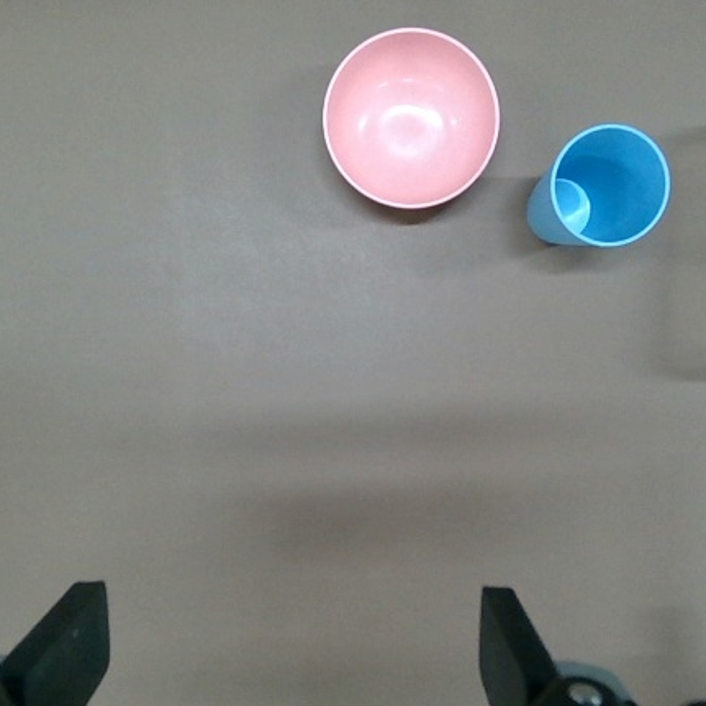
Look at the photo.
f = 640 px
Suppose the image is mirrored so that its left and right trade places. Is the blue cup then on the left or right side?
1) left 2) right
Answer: 1)
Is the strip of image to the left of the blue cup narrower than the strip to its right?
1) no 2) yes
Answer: 1)
